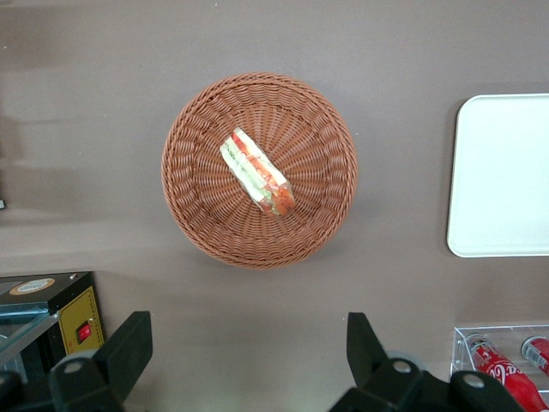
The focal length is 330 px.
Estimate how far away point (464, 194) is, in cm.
55.0
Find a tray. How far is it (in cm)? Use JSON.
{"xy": [503, 177], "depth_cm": 54.3}
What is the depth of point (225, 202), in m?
0.548
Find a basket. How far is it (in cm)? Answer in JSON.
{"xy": [202, 227], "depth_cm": 53.4}
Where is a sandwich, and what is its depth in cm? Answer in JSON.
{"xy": [256, 172], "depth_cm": 44.5}
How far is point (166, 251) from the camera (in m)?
0.581
